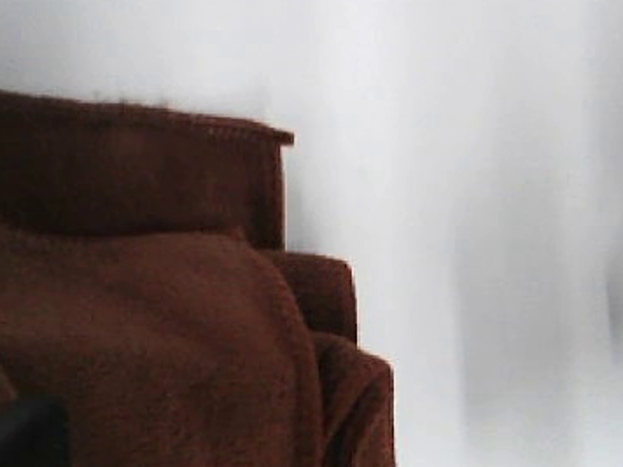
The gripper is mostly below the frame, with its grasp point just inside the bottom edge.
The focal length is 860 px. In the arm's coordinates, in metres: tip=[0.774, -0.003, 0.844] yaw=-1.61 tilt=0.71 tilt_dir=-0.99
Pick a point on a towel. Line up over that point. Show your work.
Towel: at (114, 375)
Where the gripper would land: (170, 395)
Error right in the image ≈ -0.010 m
Error up in the image ≈ 0.005 m
Image right, in the arm's axes = (cos(yaw), sin(yaw)) = (cos(-1.61), sin(-1.61)) = (-0.039, -0.999)
Image up, in the arm's axes = (-sin(yaw), cos(yaw)) = (0.999, -0.039)
Move = error right × image right + error up × image up = -0.010 × (-0.039, -0.999) + 0.005 × (0.999, -0.039) = (0.005, 0.010) m
Goal = tip + move = (0.774, -0.003) + (0.005, 0.010) = (0.779, 0.007) m
Distance to move = √(0.005² + 0.010²) = 0.011 m
Lined up before moving (within 0.02 m)? 0.011 < 0.02, so yes
